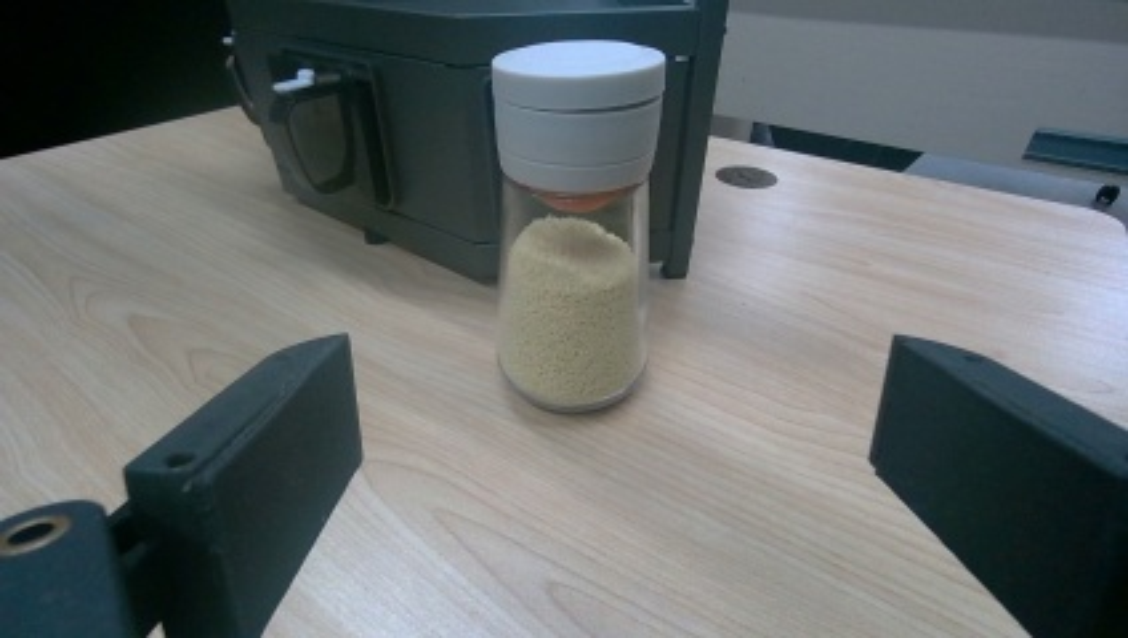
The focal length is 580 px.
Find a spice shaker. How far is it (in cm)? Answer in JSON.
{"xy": [578, 89], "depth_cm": 18.2}
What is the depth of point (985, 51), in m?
1.25
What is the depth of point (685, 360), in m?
0.30
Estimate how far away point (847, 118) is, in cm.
145.0
